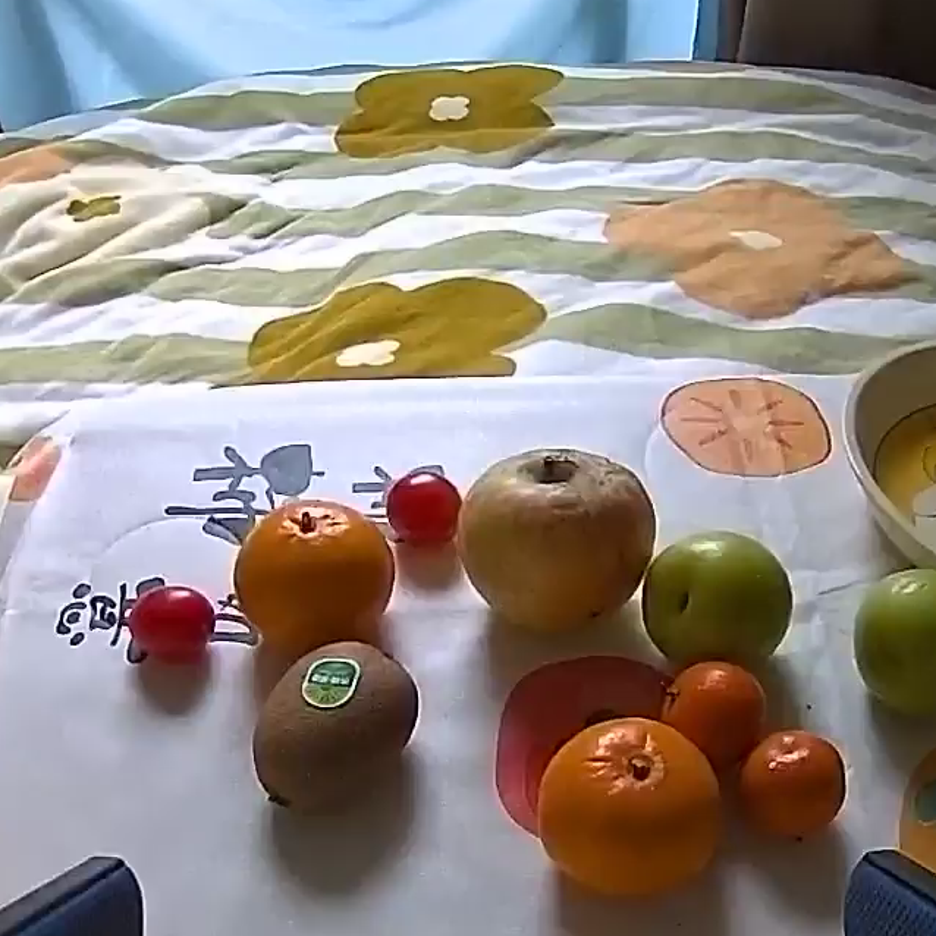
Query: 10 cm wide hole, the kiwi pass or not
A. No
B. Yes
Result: B. Yes
